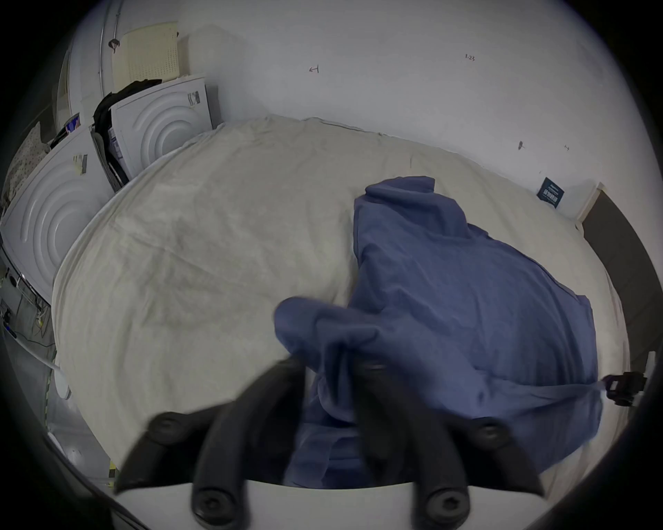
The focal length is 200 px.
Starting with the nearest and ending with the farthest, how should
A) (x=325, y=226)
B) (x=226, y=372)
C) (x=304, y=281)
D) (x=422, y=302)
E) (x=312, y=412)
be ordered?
(x=312, y=412)
(x=226, y=372)
(x=422, y=302)
(x=304, y=281)
(x=325, y=226)

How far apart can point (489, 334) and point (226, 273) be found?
30.8cm

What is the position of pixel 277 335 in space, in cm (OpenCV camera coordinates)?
(-4.6, 5.9, 15.7)

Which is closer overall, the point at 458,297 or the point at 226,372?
the point at 226,372

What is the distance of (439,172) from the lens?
17.09 inches

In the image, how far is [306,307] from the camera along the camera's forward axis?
5.82 inches

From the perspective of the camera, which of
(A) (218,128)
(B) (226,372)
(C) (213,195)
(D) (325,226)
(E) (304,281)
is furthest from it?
(A) (218,128)

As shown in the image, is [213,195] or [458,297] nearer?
[458,297]

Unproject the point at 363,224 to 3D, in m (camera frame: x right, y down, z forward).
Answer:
(0.038, -0.050, 0.230)

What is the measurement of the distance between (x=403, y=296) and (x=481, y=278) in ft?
0.436

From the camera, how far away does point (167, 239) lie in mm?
231

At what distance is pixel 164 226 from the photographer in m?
0.250

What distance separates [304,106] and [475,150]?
2.685 ft

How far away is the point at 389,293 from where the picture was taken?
0.176 meters

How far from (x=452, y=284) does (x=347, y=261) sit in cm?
12.7

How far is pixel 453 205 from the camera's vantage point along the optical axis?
0.248 m

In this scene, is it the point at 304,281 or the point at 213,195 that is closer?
the point at 304,281

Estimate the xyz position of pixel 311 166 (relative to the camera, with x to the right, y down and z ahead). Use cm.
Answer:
(-4.2, -20.7, 37.3)

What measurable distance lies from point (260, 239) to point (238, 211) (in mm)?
78

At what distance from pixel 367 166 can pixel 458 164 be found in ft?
1.291

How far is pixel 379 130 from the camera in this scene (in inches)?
28.63

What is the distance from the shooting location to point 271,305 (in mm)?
186

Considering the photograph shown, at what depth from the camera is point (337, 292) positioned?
19.7 centimetres
